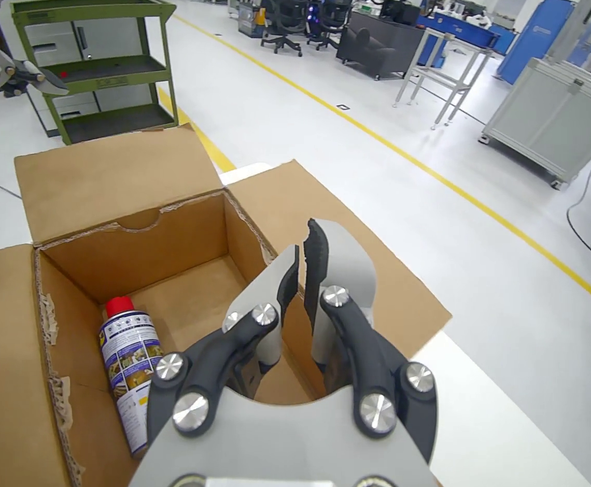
Q: Is the distance from the camera to the green shelf cart @ (102, 66) greater than the distance to the spray can @ (127, 361)?
A: yes
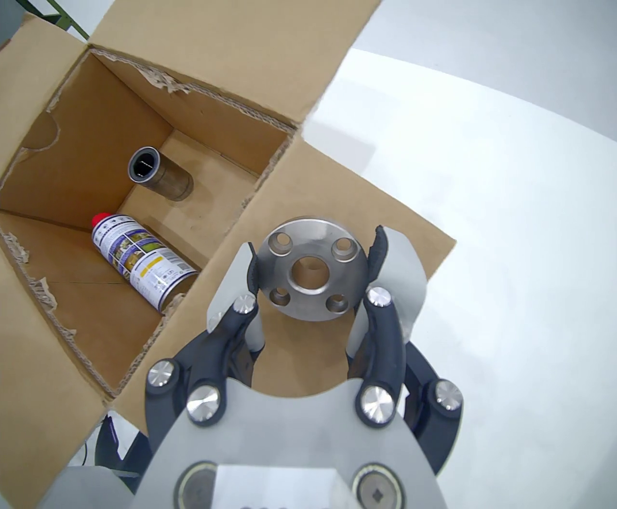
Q: Is the distance from the camera to the spot at (128, 96) greater than the distance to the spot at (337, 330)?
A: yes
